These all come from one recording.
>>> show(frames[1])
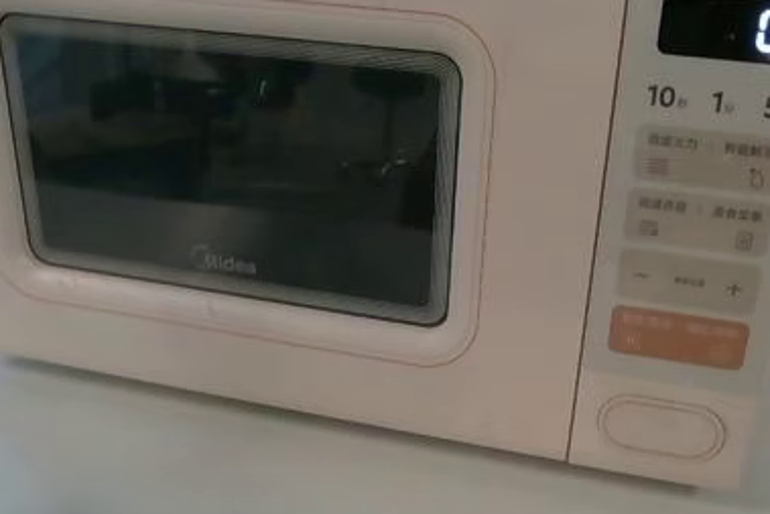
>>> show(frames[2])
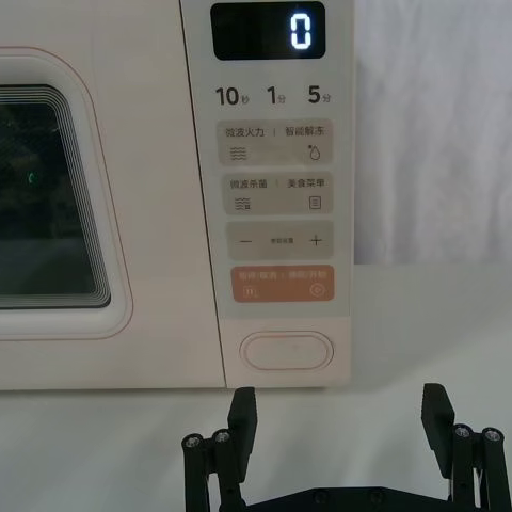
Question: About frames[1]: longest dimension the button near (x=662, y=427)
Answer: About 5.8 cm.

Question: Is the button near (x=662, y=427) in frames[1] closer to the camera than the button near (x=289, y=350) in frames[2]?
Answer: No.

